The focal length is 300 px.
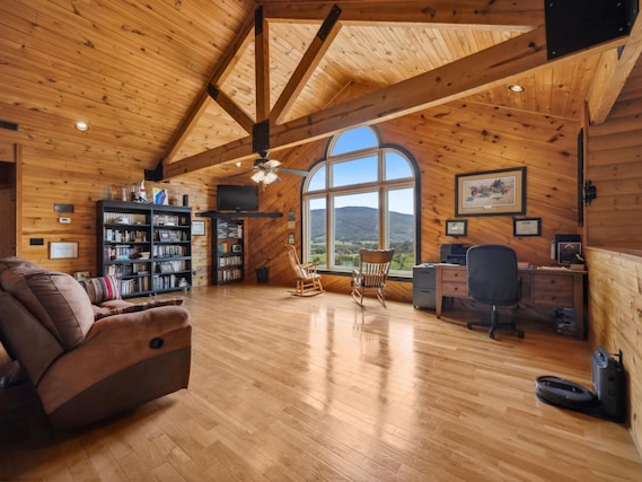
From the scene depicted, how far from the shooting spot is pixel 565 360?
2.77 metres

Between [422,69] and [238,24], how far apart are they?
112 inches

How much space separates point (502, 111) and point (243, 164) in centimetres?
554

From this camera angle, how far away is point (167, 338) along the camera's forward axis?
2041 mm

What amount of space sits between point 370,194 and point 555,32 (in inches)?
155

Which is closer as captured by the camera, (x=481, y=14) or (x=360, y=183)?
(x=481, y=14)

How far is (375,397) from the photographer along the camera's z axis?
2.15 metres

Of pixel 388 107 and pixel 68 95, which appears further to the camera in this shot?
pixel 68 95

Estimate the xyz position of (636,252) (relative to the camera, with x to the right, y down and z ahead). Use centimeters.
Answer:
(230, 8, 213)

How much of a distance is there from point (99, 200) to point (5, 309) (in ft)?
15.8

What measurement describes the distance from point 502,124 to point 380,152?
2.06 meters

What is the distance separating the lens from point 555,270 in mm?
3474

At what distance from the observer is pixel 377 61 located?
4.65 meters

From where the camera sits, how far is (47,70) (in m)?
4.15

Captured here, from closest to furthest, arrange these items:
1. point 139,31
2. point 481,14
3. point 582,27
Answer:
1. point 582,27
2. point 481,14
3. point 139,31

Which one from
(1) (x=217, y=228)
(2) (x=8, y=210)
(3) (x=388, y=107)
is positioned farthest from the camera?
(1) (x=217, y=228)

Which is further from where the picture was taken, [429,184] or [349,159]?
[349,159]

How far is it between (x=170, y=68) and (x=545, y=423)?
6.16 meters

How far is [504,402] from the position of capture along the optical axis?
208 cm

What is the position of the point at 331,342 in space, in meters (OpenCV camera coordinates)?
(0.12, 1.11, 3.26)

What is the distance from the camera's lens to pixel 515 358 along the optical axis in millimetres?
2830

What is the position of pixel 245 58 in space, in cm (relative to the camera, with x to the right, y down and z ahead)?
(-124, -303, 499)

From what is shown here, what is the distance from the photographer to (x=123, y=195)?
19.3 ft
